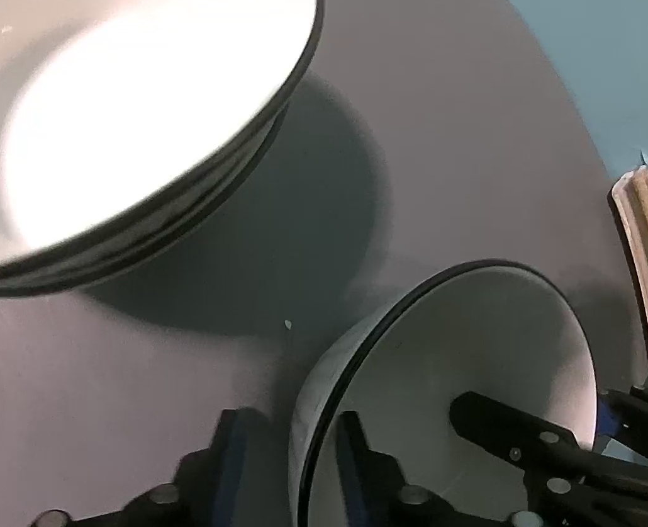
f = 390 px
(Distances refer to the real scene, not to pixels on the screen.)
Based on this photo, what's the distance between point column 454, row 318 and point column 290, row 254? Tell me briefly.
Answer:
About 6.7cm, straight-line.
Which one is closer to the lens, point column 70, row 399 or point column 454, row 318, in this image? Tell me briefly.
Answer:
Should be point column 70, row 399.
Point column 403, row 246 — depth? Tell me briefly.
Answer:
Approximately 15.8cm.
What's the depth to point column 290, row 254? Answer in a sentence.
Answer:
The camera is 14.0cm from point column 290, row 254.
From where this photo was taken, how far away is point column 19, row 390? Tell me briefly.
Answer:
Somewhere near 9.6cm.
